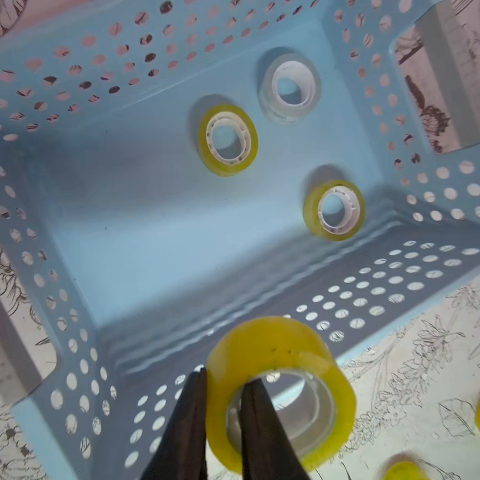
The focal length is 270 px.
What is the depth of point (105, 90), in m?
0.18
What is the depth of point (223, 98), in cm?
21.2
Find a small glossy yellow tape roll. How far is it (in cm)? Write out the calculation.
Location: (226, 115)
Edges: (199, 153), (254, 126)
Size in pixels = sqrt((254 - 199)^2 + (153 - 126)^2) = 61 px
True size ≈ 4.5 cm
Distance from the camera = focal length * true size / size in pixels = 270 * 4.5 / 61 = 19.9 cm
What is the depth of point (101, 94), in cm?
18.2
